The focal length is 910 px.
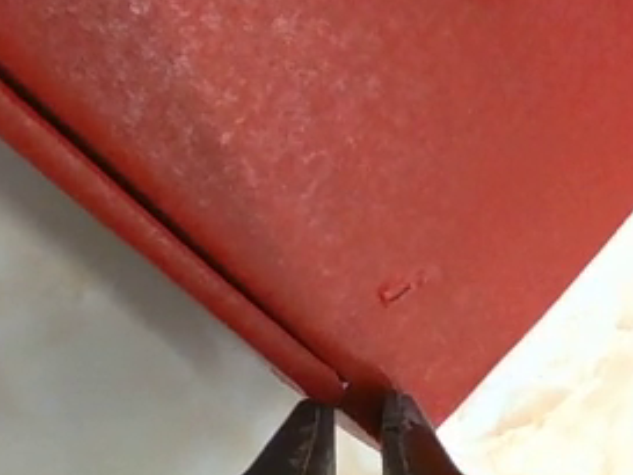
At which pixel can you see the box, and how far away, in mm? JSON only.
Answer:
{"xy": [383, 47], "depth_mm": 129}

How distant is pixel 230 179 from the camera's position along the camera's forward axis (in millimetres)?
124

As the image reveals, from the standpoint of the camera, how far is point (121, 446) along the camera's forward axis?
0.493 ft

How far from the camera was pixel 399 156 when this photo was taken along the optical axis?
134 millimetres

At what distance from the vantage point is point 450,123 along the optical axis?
137 mm

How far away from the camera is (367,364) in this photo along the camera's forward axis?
0.461ft

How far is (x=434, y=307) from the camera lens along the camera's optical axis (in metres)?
0.143

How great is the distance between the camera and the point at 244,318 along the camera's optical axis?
0.129m

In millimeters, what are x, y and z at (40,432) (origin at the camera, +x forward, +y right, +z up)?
(143, -44, -31)

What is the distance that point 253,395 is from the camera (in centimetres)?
16.0

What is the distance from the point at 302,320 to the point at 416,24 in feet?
0.150

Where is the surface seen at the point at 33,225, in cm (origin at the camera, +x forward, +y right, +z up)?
(13.6, -4.2, 0.1)

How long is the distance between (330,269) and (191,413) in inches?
1.61

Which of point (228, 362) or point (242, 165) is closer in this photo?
point (242, 165)

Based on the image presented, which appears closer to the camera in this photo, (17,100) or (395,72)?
(17,100)

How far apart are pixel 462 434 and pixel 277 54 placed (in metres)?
0.098

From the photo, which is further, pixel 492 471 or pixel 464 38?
pixel 492 471

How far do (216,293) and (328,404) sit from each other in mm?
27
